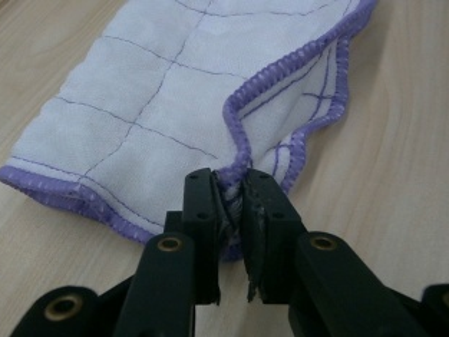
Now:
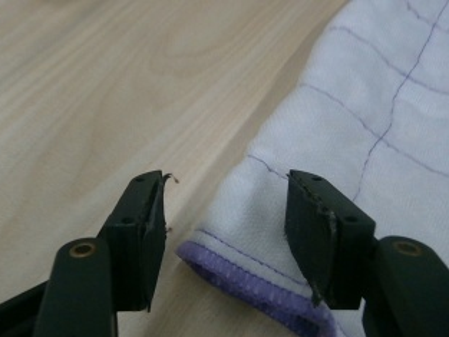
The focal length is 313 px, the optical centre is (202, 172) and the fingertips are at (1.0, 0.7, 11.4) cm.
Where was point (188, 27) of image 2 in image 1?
[47, 31]
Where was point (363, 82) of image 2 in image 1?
[151, 22]
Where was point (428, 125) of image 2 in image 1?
[212, 41]
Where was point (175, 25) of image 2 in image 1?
[38, 32]
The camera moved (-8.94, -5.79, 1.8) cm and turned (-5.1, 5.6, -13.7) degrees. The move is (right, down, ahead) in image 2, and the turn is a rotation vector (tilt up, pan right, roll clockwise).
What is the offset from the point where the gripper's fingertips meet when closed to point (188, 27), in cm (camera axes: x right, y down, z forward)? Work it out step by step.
Match in image 1: (47, 31)
Lens distortion: small
Corrected for the turn = (47, 31) rotated by (5.1, -5.6, 13.7) degrees = (44, -53)
Parallax in x = 44 - 188 = -144 px
Pixels from centre = 44 - 202 = -158 px
Depth = (focal length × move right - pixels from centre × move ahead) / parallax = (313 × (-8.94) - (-158) × 1.8) / (-144) = (-2798.22 - (-284.4)) / (-144) = -2513.82 / (-144) = 17.5 cm
Right of the camera = (x - centre x) × depth / focal length = (188 - 202) × 17.5 / 313 = -0.8 cm
Down from the camera = (y - centre y) × depth / focal length = (27 - 172) × 17.5 / 313 = -8.1 cm
From the fingertips = (right, down, depth) - fingertips = (-0.8, -8.1, 17.5) - (1.0, 0.7, 11.4) = (-1.8, -8.8, 6.1) cm
Would the fingertips close on that exact spot? no
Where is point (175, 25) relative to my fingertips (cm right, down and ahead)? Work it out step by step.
Match in image 1: (38, 32)
Lens distortion: small
Corrected for the turn = (38, 32) rotated by (5.1, -5.6, 13.7) degrees = (34, -55)
Parallax in x = 34 - 175 = -141 px
Pixels from centre = 34 - 202 = -168 px
Depth = (focal length × move right - pixels from centre × move ahead) / parallax = (313 × (-8.94) - (-168) × 1.8) / (-141) = (-2798.22 - (-302.4)) / (-141) = -2495.82 / (-141) = 17.7 cm
Right of the camera = (x - centre x) × depth / focal length = (175 - 202) × 17.7 / 313 = -1.5 cm
Down from the camera = (y - centre y) × depth / focal length = (25 - 172) × 17.7 / 313 = -8.3 cm
From the fingertips = (right, down, depth) - fingertips = (-1.5, -8.3, 17.7) - (1.0, 0.7, 11.4) = (-2.5, -9.0, 6.3) cm
Would the fingertips close on that exact spot? no
